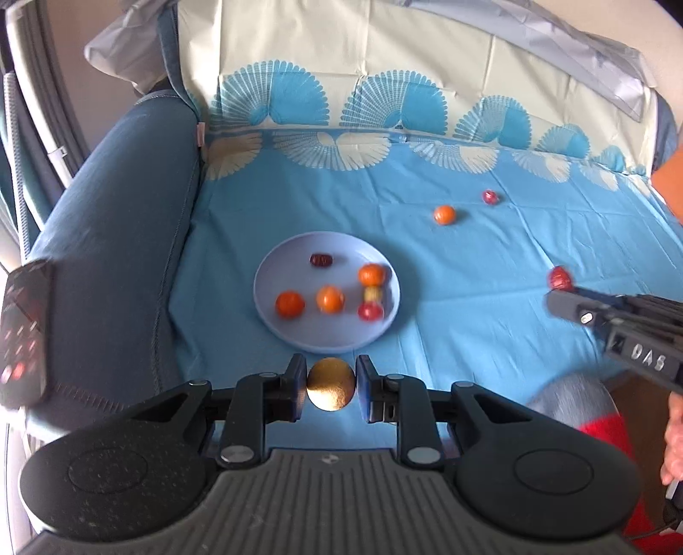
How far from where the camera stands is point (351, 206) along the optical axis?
56.0 centimetres

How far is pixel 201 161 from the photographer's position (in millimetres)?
604

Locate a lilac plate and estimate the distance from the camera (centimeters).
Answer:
(266, 273), 43.4 centimeters

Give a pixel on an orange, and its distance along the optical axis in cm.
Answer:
[331,389], 12.5 cm

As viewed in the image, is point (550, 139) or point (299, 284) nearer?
point (299, 284)

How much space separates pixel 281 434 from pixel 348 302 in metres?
0.196

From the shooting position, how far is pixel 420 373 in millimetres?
380

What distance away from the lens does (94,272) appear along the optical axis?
0.270 metres

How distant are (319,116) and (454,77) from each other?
1.123 feet

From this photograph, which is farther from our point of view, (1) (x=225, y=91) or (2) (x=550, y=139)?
(2) (x=550, y=139)

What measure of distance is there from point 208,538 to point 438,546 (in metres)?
0.036

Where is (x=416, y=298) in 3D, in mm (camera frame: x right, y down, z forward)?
(121, 19, 448)

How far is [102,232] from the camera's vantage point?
0.297 metres

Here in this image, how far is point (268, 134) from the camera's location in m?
0.648

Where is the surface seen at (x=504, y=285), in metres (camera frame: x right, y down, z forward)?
(0.282, 0.000, 0.470)

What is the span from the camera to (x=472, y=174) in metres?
0.645

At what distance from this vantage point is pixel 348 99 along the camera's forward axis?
617 millimetres

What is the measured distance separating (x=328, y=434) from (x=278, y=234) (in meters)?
0.318

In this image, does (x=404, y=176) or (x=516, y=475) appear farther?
(x=404, y=176)
